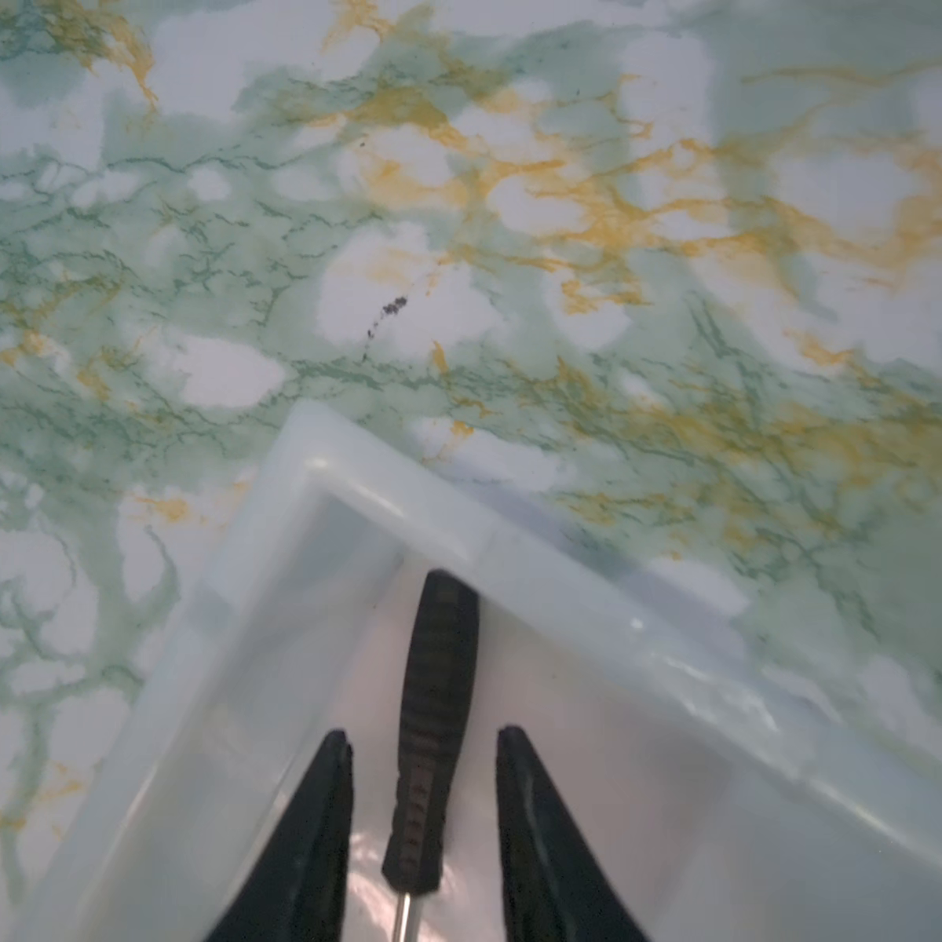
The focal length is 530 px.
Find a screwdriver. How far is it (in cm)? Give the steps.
Location: (443, 639)
Endpoints: (398, 753), (456, 762)
Size in the image = √((456 - 398)² + (762 - 753)²) = 59 px
Real size ≈ 1.5 cm
Depth = focal length × real size / size in the image = 530 × 1.5 / 59 = 13.5 cm
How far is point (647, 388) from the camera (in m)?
0.151
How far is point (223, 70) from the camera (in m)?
0.197
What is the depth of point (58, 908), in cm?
8.7
